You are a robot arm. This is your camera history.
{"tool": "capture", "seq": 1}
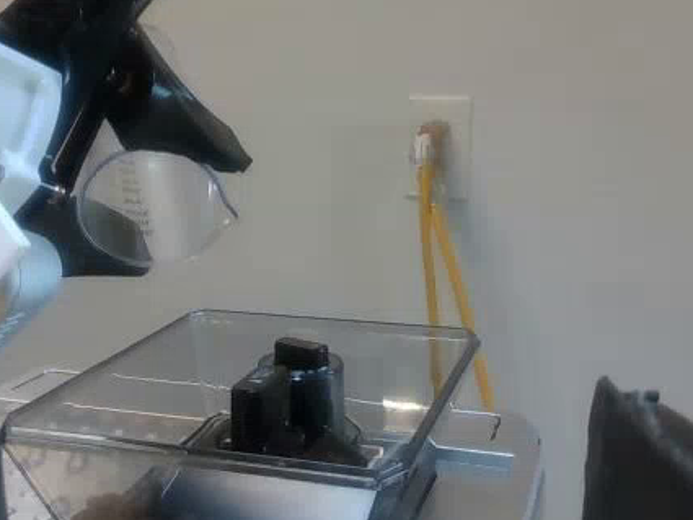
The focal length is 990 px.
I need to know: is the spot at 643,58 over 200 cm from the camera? no
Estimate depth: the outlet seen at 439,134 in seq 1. Somewhere near 109.6 cm.
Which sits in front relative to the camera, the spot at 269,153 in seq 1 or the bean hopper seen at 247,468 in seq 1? That would be the bean hopper seen at 247,468 in seq 1.
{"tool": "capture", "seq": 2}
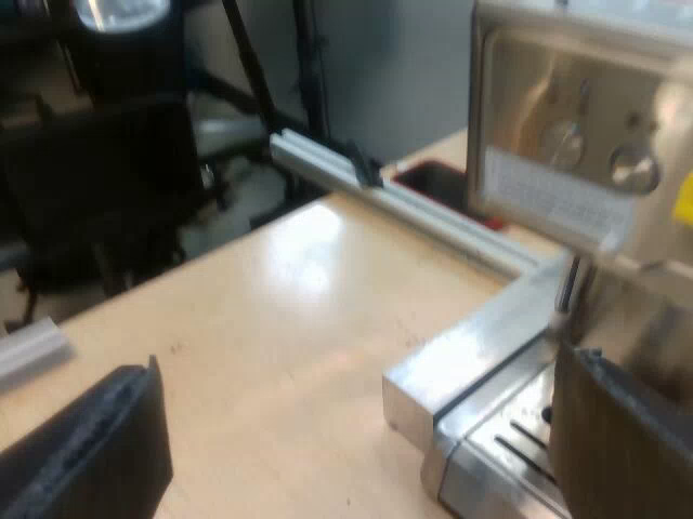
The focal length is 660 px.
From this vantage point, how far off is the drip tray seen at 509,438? Its depth is about 40.2 cm.
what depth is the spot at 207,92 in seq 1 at I'd estimate 116.7 cm.
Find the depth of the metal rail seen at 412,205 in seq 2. I'd say 67.2 cm.
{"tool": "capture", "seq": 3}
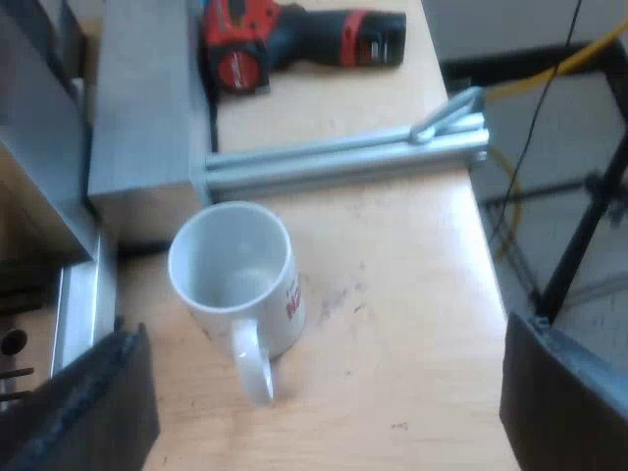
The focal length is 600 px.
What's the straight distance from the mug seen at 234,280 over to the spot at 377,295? roughly 11.2 cm
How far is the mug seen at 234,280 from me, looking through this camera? It's 45.7 cm away.
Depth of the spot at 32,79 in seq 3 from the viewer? I'd say 40.3 cm.
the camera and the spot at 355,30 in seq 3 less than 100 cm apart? yes
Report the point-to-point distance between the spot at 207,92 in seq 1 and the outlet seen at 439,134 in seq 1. 28.0 cm
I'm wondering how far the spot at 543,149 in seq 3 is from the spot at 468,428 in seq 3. Roughly 122.8 cm in a straight line.
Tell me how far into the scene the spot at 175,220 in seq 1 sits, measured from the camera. Depth: 35.0 cm.
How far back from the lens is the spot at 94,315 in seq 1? Approximately 128.1 cm.
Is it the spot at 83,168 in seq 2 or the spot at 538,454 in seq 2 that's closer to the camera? The spot at 538,454 in seq 2 sits closer.
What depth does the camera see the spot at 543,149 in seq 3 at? Roughly 149.7 cm from the viewpoint.
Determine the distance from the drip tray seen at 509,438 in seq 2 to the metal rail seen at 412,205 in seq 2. It's about 32.0 cm.
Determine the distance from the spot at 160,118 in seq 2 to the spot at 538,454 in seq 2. Looks like 82.3 cm.
